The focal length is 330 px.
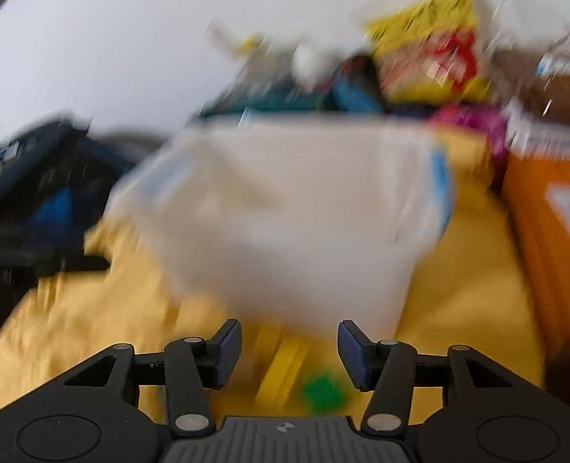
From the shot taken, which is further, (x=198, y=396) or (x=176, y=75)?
(x=176, y=75)

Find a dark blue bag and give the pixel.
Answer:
[35,166]

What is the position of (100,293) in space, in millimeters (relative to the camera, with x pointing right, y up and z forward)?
(-227, -73, 349)

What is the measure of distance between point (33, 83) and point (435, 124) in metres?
1.364

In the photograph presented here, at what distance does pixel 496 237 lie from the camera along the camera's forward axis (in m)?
0.320

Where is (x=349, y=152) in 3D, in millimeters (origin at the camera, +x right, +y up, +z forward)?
(64, 80, 317)

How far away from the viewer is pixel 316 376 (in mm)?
227

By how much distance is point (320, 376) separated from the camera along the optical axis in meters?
0.226

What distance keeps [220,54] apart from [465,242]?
0.713 meters

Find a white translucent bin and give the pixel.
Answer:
(294, 218)

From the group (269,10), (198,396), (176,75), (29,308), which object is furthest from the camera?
(176,75)

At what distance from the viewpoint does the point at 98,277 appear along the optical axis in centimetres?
37.3

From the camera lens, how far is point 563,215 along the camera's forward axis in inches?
8.65

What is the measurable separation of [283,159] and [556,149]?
0.344 metres

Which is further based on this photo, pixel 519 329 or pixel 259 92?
pixel 259 92

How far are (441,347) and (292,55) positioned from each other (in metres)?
0.589

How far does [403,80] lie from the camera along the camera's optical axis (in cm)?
49.9

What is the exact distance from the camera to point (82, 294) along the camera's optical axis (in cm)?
35.5

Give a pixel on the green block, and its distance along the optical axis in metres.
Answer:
(322,392), 0.217 metres

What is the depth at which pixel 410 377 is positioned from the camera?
7.1 centimetres
